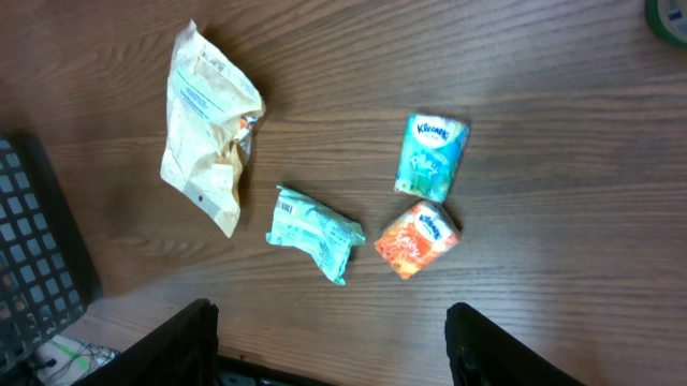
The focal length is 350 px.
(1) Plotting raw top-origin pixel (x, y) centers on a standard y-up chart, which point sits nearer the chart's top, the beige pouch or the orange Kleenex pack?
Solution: The orange Kleenex pack
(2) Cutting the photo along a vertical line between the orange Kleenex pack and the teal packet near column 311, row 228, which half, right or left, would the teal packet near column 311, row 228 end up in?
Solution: Left
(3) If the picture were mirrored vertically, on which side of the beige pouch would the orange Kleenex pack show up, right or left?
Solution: Right
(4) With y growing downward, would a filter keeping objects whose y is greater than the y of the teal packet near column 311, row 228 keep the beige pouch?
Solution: No
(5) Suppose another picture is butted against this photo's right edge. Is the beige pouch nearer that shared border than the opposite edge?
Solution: No
